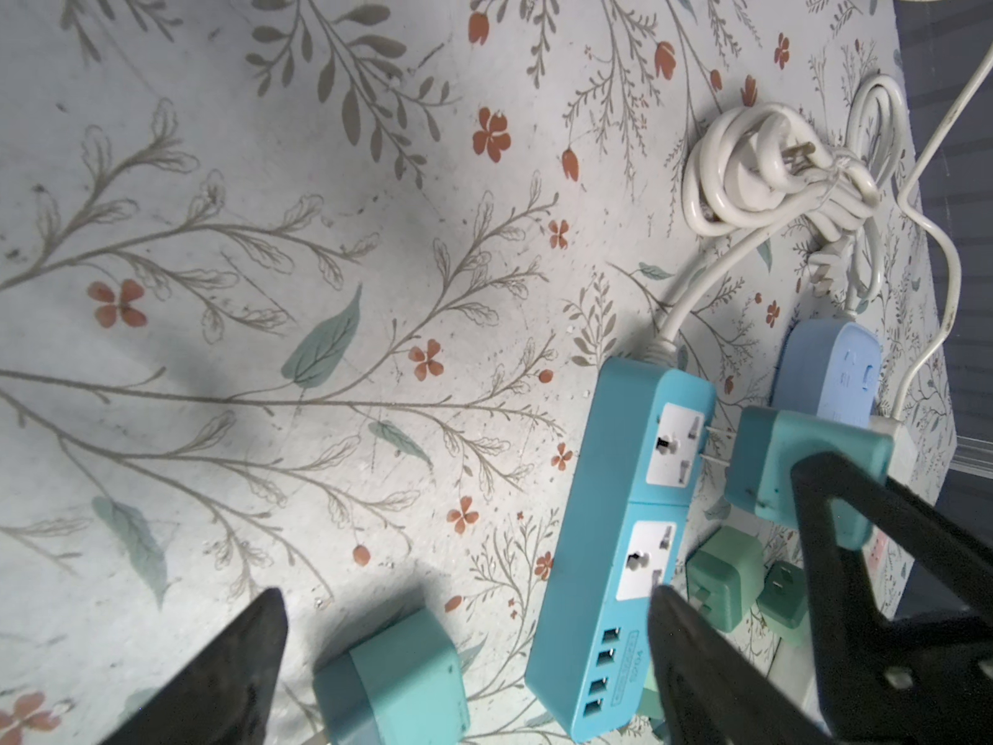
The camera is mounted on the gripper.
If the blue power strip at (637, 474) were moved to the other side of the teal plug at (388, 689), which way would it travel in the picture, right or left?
Left.
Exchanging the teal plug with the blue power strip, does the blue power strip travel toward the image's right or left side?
Left.
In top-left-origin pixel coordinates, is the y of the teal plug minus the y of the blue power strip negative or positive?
Positive.
